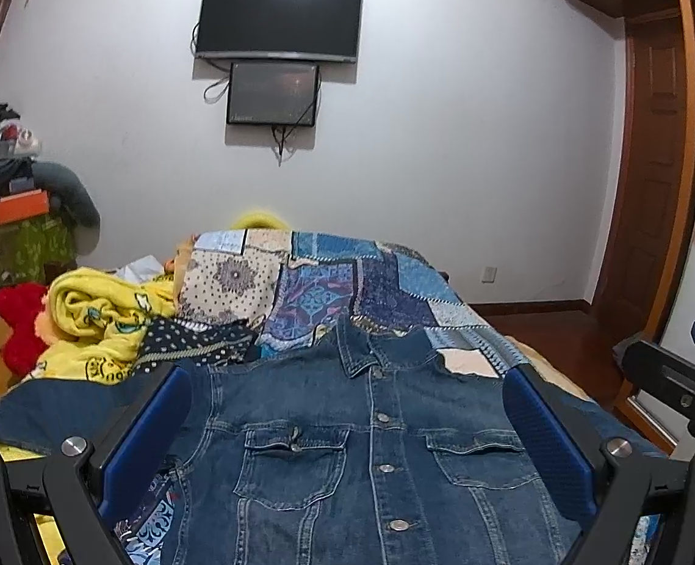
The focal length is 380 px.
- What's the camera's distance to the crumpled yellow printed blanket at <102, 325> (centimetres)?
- roughly 57.9 cm
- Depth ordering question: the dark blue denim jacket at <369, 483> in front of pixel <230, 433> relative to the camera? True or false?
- true
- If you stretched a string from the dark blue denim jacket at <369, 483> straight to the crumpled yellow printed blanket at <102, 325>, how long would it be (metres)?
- roughly 0.537 m
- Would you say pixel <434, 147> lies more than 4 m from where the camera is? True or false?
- false
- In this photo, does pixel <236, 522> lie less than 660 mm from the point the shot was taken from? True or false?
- true
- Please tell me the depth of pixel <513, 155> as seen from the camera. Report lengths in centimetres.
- roughly 182.3 cm
